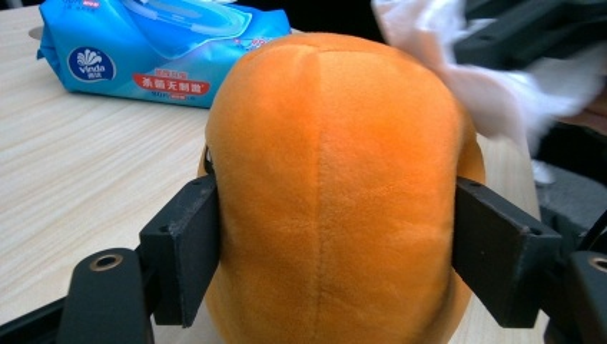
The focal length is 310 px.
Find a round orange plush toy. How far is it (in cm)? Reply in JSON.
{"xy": [342, 145], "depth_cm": 7.1}
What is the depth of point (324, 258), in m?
0.07
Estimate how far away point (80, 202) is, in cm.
19.0
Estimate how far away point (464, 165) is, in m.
0.09
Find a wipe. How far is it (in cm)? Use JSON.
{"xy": [152, 50], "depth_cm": 24.0}
